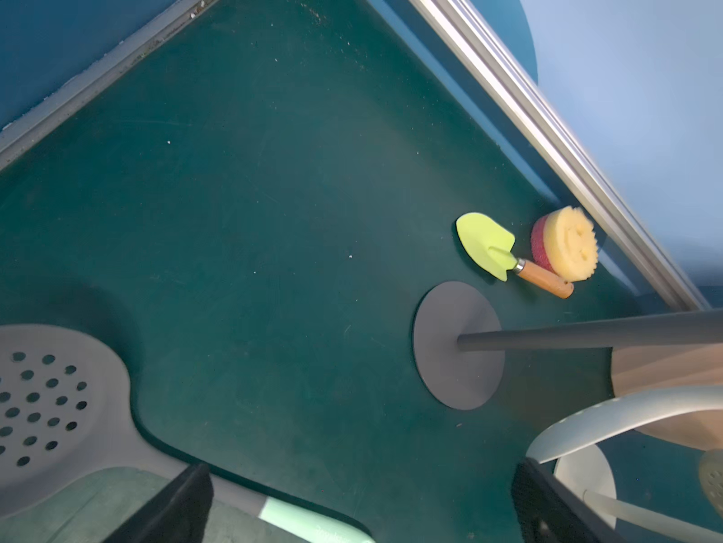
Input: Give me the side offset to the handle at pixel (528, 270), measured from the fingertips. Use a full sentence.
Output: The lateral move that lines the hand up with the handle at pixel (528, 270) is 21.7 centimeters to the right.
Input: how far ahead of the gripper tips is the handle at pixel (528, 270) along its axis
Use a full sentence.
Output: Moving straight along its axis, the tool tip reaches the level of the handle at pixel (528, 270) after 30.1 centimeters.
